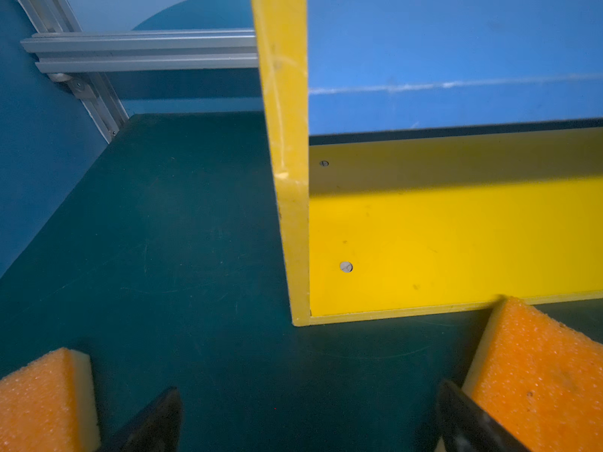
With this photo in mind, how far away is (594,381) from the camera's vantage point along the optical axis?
13.1 cm

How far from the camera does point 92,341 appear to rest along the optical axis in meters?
0.174

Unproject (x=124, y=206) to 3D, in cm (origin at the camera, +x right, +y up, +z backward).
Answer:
(-17.9, 1.7, -26.4)

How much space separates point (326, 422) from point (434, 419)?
6.2cm

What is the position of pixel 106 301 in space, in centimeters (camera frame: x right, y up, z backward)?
(-14.9, -5.5, -19.4)

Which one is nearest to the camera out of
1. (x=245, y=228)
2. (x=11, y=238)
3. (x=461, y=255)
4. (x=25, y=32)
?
(x=461, y=255)

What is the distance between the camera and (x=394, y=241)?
8.12 inches

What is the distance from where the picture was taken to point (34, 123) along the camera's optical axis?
31.0 centimetres

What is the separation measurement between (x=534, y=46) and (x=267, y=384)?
7.28 inches

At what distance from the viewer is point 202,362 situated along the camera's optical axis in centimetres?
16.1

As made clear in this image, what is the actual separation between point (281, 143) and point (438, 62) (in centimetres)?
5.0

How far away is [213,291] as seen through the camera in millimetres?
195

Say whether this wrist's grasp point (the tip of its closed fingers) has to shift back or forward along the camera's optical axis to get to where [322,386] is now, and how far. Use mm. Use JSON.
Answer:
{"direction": "forward", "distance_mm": 59}

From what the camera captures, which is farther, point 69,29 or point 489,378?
point 69,29

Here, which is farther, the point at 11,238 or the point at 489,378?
the point at 11,238

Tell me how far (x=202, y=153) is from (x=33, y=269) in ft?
0.613

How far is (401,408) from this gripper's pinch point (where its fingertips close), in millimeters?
88

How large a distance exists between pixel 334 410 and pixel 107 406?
136 millimetres

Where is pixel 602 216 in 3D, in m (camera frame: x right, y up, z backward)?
(0.259, 0.008, -0.212)

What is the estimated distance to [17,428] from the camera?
12.8cm

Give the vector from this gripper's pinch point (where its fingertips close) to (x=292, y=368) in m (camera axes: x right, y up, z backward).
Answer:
(-0.007, -0.028, -0.067)

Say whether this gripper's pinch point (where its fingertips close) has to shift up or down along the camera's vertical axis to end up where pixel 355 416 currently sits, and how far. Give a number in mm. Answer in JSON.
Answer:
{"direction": "down", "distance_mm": 46}

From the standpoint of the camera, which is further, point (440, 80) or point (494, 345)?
point (494, 345)

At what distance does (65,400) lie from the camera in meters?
0.136

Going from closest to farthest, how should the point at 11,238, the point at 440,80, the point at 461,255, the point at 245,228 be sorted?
the point at 440,80
the point at 461,255
the point at 245,228
the point at 11,238

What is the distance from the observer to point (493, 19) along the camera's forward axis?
87 millimetres

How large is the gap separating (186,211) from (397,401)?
0.232 meters
